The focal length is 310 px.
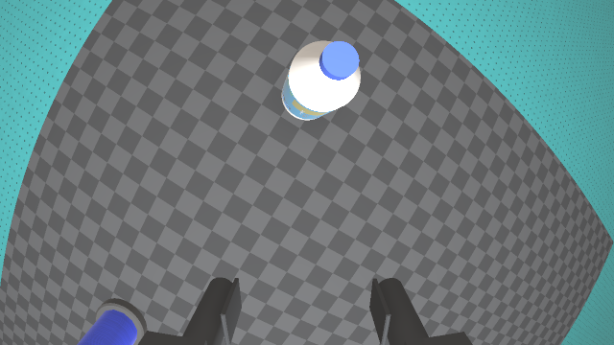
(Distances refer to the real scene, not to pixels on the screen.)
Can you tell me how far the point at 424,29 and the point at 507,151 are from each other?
0.263 metres

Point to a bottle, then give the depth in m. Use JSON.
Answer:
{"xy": [318, 83], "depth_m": 0.260}

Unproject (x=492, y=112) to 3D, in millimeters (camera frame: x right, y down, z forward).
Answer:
(322, -104, 462)

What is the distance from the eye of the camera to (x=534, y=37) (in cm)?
119.8

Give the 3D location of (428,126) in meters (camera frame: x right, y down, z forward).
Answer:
(0.186, -0.071, 0.445)

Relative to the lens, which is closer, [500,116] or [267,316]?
[267,316]

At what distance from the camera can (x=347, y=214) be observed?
1.440ft

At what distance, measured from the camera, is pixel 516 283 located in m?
0.509

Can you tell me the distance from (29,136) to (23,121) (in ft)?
0.257

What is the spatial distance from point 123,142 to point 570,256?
37.23 inches

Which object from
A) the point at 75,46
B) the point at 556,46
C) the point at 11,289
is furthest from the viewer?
the point at 556,46

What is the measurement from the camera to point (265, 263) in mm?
428

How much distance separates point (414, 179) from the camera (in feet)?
1.475

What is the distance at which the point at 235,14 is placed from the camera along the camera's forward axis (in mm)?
389

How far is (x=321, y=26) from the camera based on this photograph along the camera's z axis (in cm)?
40.8

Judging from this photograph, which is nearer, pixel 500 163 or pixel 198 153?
pixel 198 153

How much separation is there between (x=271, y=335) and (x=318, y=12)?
0.498 m

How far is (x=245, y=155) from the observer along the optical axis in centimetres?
41.1
